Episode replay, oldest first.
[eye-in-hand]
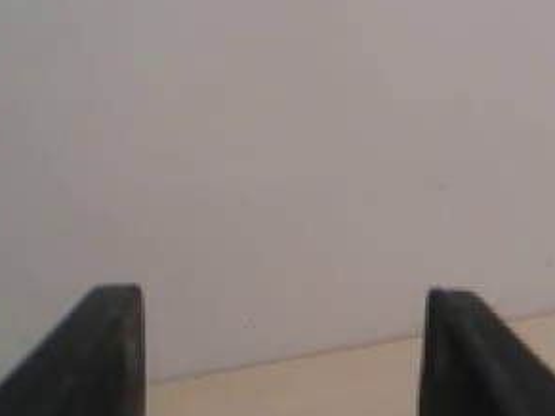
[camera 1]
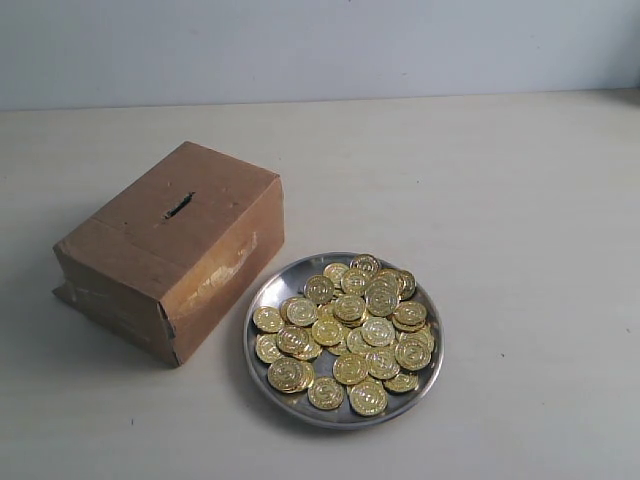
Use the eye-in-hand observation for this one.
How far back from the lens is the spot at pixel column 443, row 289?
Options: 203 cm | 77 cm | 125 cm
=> 77 cm
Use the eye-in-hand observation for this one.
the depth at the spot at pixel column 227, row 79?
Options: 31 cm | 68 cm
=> 68 cm
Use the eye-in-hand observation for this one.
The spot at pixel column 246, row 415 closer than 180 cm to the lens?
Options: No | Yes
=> Yes
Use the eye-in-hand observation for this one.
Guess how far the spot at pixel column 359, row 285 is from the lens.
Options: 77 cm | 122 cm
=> 77 cm
